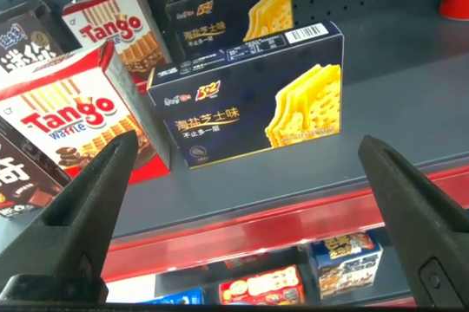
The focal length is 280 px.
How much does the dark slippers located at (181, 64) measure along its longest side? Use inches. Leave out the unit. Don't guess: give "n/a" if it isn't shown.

n/a

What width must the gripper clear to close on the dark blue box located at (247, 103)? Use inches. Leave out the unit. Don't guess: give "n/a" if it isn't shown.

4.1

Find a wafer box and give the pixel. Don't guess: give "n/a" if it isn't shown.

(62, 113)

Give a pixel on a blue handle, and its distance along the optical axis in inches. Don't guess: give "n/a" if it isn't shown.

n/a

